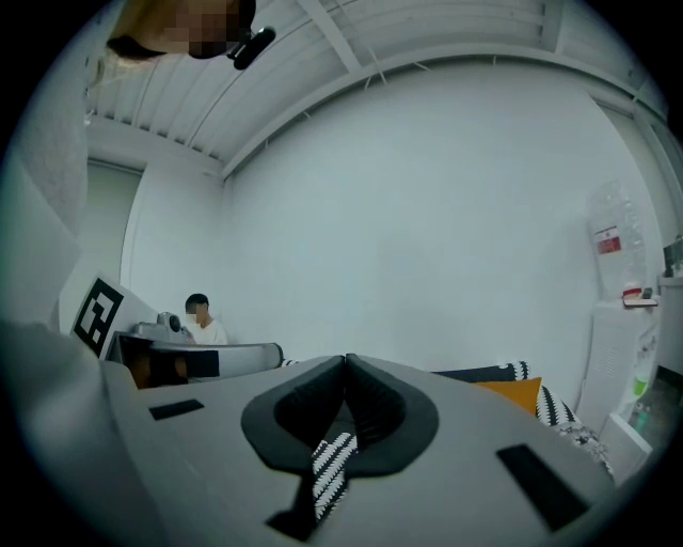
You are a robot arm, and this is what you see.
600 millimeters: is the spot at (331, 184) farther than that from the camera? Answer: yes
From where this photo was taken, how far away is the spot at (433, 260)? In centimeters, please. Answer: Around 72.7 centimeters.
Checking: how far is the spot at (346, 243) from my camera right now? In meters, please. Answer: Roughly 0.951 meters from the viewpoint.
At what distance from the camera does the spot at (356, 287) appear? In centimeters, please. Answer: Roughly 90.3 centimeters.
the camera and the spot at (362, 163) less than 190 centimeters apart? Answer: yes
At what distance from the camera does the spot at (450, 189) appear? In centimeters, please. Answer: Roughly 69.2 centimeters from the viewpoint.
